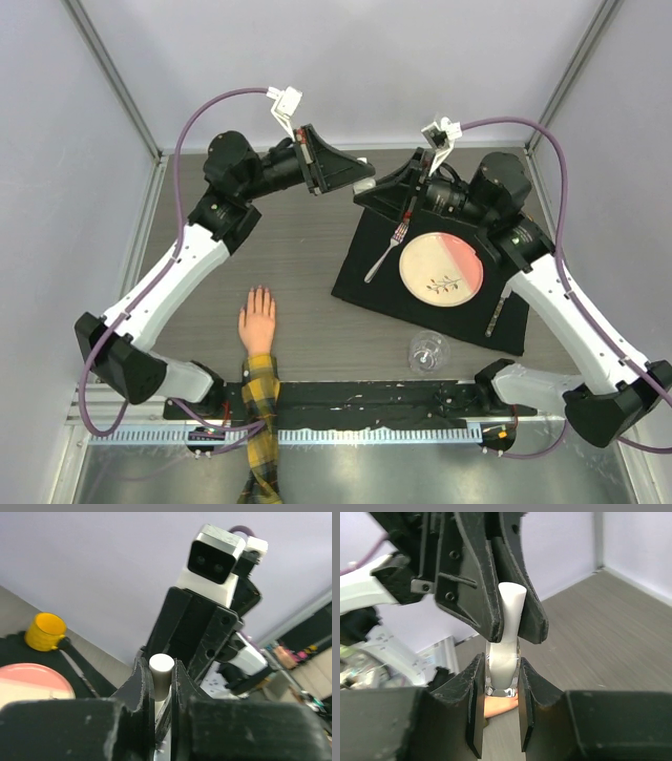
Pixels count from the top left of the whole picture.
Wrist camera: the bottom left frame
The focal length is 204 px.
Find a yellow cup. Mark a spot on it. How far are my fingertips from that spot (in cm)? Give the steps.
Where the fingertips would meet: at (161, 662), depth ≈ 14.9 cm
Yellow cup: at (46, 632), depth ≈ 56.3 cm
Ahead = object depth - fingertip depth = 56.3 - 14.9 = 41.4 cm
Right of the fingertips ≈ -33.3 cm
Down from the fingertips ≈ -3.3 cm
Straight-line distance = sqrt(ahead^2 + right^2 + down^2) = sqrt(41.4^2 + (-33.3)^2 + (-3.3)^2) = 53.2 cm
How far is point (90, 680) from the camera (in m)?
0.651
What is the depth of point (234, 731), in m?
0.031
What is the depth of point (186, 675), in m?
0.104
